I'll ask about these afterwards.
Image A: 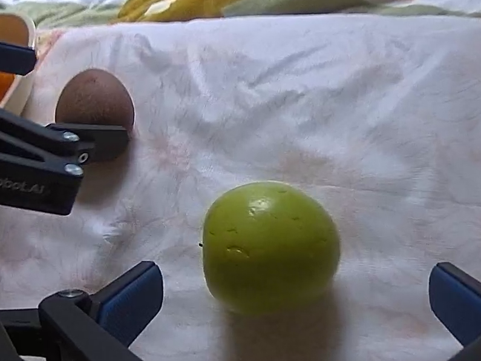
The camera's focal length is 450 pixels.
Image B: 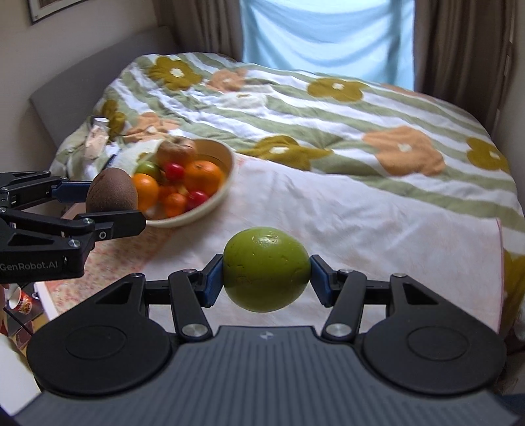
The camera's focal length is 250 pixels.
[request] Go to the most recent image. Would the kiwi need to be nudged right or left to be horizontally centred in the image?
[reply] right
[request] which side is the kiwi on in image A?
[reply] left
